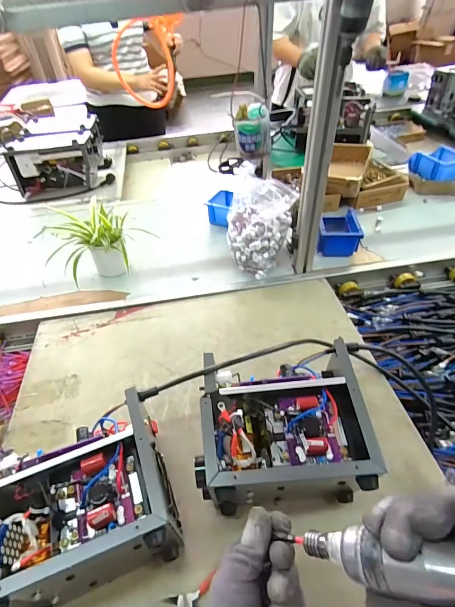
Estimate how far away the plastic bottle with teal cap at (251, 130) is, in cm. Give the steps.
Opposite edges: (250, 103), (253, 159)
True span ≈ 9.9 cm
Apparent span = sqrt((253 - 250)^2 + (159 - 103)^2) = 56 px
Focal length ≈ 340 px
Distance = focal length * true span / apparent span = 340 * 9.9 / 56 = 60.1 cm
